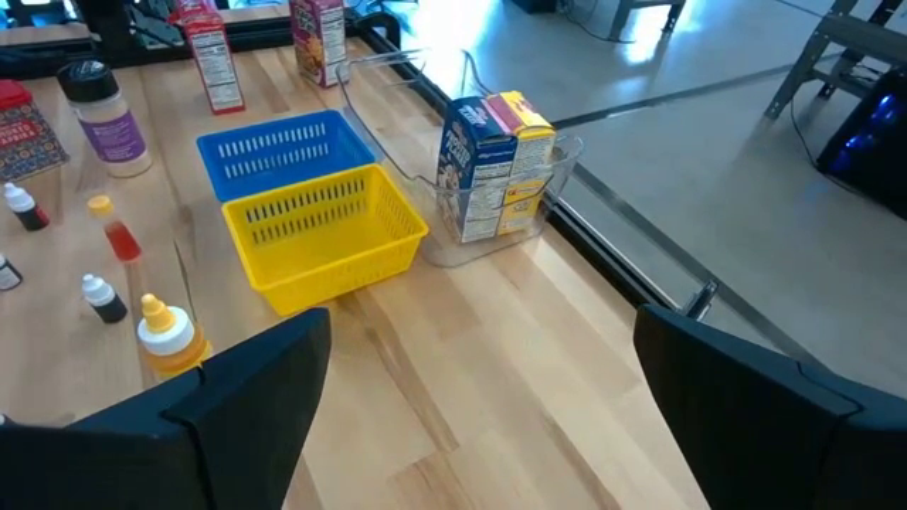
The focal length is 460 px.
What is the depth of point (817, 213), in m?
2.026
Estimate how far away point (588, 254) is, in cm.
47.8
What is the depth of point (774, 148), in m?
2.386
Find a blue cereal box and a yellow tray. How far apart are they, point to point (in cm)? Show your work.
Blue cereal box: pixel (479, 142), depth ≈ 38.6 cm
Yellow tray: pixel (329, 231), depth ≈ 46.8 cm
Difference across the image ≈ 16.3 cm
Depth difference = 46.8 - 38.6 = 8.2 cm
Straight-line distance = √(difference across the image² + depth difference²) = √(16.3² + 8.2²) = 18.2 cm
